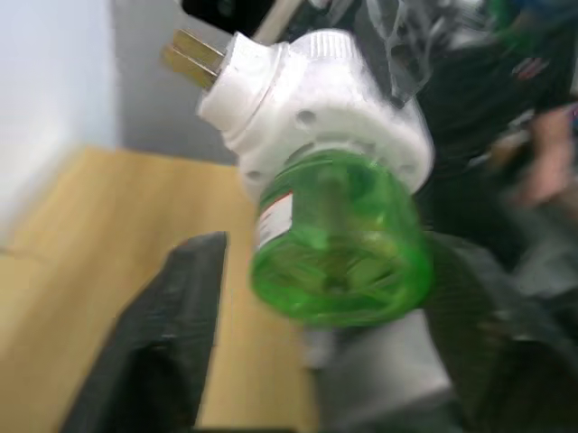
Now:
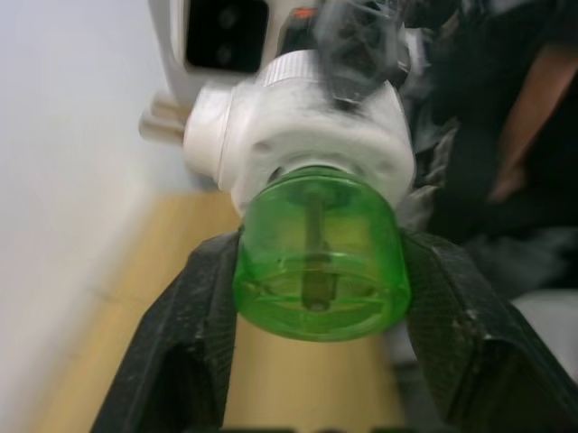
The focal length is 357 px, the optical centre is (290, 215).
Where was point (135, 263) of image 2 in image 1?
[41, 217]
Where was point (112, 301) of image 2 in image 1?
[7, 256]
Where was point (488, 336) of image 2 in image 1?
on the gripper
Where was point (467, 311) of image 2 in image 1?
on the gripper
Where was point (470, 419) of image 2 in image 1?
on the gripper
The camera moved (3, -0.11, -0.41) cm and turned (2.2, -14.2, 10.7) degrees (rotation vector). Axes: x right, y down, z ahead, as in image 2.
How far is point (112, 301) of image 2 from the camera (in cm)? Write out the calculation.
Same point in image 1: (7, 256)
Lens distortion: too large to triangulate
Estimated depth: about 38.8 cm
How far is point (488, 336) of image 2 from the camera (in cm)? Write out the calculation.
Same point in image 1: it moves with the camera, so can't triangulate
Estimated depth: about 5.8 cm
